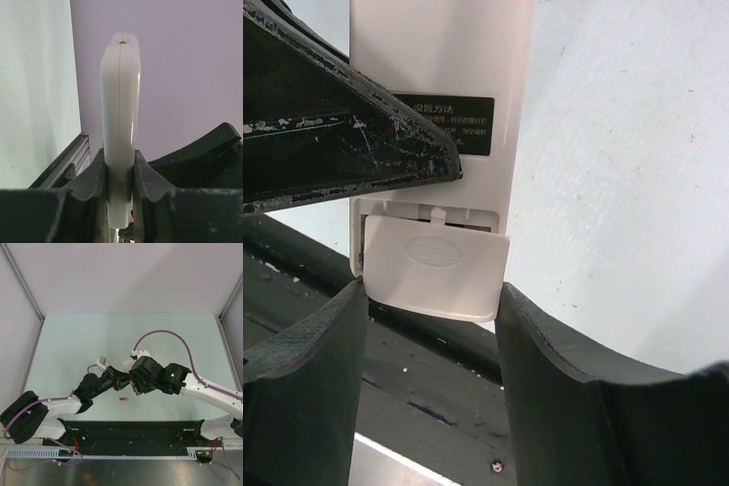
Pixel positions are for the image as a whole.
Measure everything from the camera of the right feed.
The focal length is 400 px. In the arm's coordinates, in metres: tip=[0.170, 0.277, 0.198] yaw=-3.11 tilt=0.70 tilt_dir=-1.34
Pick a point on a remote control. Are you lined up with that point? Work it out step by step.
Remote control: pixel (440, 61)
Going straight down, the gripper lands at: (431, 290)
Offset right in the picture: about 0.007 m
Offset up in the picture: about 0.076 m
Picture right, in the arm's axes = (cos(yaw), sin(yaw)) = (cos(-3.11), sin(-3.11)) = (-1.000, -0.032)
Picture up, in the arm's axes = (-sin(yaw), cos(yaw)) = (0.032, -1.000)
Move = offset right * picture right + offset up * picture up = 0.007 * (-1.000, -0.032) + 0.076 * (0.032, -1.000) = (-0.005, -0.076) m
Goal = tip + move = (0.170, 0.277) + (-0.005, -0.076) = (0.165, 0.201) m
Distance to move = sqrt((-0.005)^2 + (-0.076)^2) = 0.076 m
Lined up (within 0.02 m)? 0.076 >= 0.02, so no
